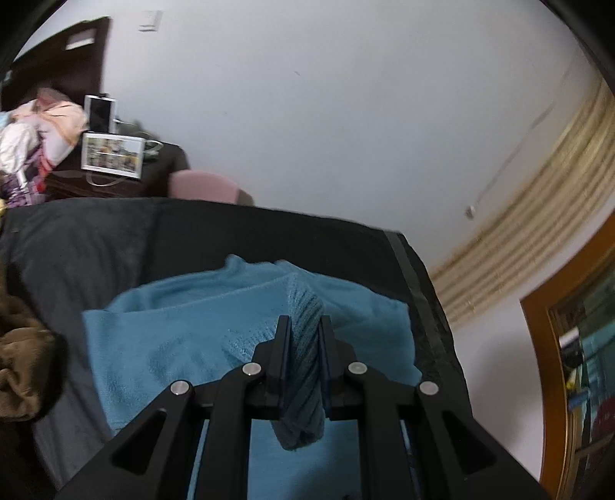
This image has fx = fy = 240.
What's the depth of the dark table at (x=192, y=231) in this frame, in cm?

36.8 cm

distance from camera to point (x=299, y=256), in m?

0.425 m

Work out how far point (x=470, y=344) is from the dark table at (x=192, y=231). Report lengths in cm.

127.3 cm

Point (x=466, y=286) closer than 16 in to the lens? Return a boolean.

false

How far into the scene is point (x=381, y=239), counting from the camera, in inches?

22.0 in

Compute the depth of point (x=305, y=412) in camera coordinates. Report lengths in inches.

3.5 in

